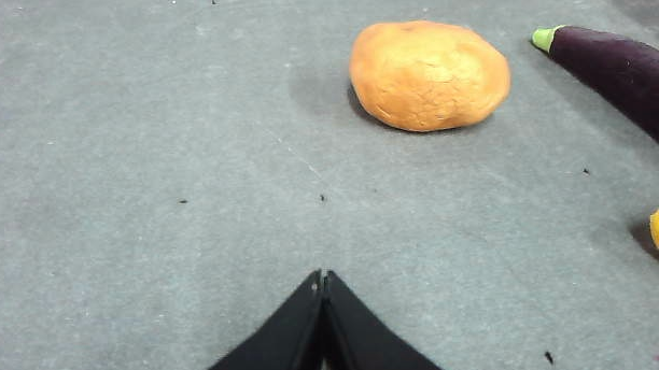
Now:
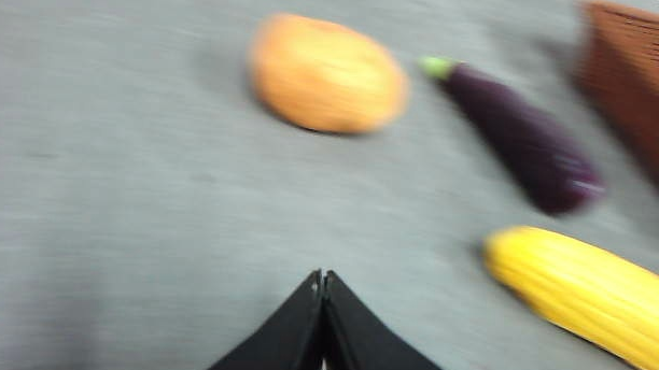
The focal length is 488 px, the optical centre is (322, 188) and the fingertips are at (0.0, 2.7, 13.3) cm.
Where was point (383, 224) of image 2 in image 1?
[514, 216]
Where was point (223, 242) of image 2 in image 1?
[350, 257]
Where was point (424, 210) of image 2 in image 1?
[558, 194]
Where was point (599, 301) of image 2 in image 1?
out of view
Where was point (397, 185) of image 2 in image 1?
[523, 172]
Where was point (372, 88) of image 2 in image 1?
[475, 77]
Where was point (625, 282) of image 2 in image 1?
out of view
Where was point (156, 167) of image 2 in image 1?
[277, 195]
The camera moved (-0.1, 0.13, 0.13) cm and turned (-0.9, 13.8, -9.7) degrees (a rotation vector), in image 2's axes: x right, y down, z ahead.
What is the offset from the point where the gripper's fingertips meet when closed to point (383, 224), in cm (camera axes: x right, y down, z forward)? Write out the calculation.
In image 1: (514, 216)
Lens distortion: small
With the camera's turn undone = (514, 216) rotated by (0.9, -13.8, 9.7) degrees = (382, 227)
Disparity in y = 227 - 224 = 3 px, too small to triangulate
Depth ~ 26.3 cm
Right of the camera = (x - centre x) * depth / focal length = (383 - 322) * 26.3 / 488 = 3.3 cm
Down from the camera = (y - centre y) * depth / focal length = (224 - 188) * 26.3 / 488 = 1.9 cm
Offset = (right, down, depth) - fingertips = (3.3, 1.9, 26.3) - (0.0, 2.7, 13.3) = (3.3, -0.8, 13.0) cm
Is that point where the fingertips would close? no
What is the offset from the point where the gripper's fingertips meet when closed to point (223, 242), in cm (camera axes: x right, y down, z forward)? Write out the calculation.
In image 1: (350, 257)
Lens distortion: small
With the camera's turn undone = (350, 257) rotated by (0.9, -13.8, 9.7) degrees = (220, 244)
Disparity in x = 220 - 223 = -3 px, too small to triangulate
Depth ~ 22.3 cm
Right of the camera = (x - centre x) * depth / focal length = (223 - 322) * 22.3 / 488 = -4.5 cm
Down from the camera = (y - centre y) * depth / focal length = (242 - 188) * 22.3 / 488 = 2.5 cm
Offset = (right, down, depth) - fingertips = (-4.5, 2.5, 22.3) - (0.0, 2.7, 13.3) = (-4.5, -0.2, 9.0) cm
Is that point where the fingertips would close? no
